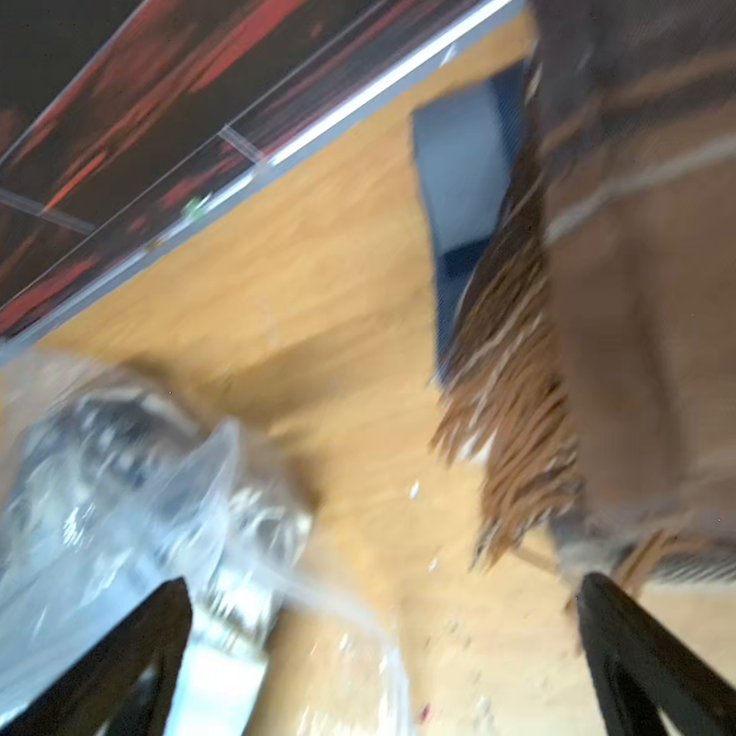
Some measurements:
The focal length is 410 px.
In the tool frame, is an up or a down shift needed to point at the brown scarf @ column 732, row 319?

up

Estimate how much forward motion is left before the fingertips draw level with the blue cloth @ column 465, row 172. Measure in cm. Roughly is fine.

23

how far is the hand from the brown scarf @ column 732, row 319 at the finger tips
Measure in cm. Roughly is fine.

15

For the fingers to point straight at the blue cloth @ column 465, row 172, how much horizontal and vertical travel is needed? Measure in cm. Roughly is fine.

right by 6 and up by 7

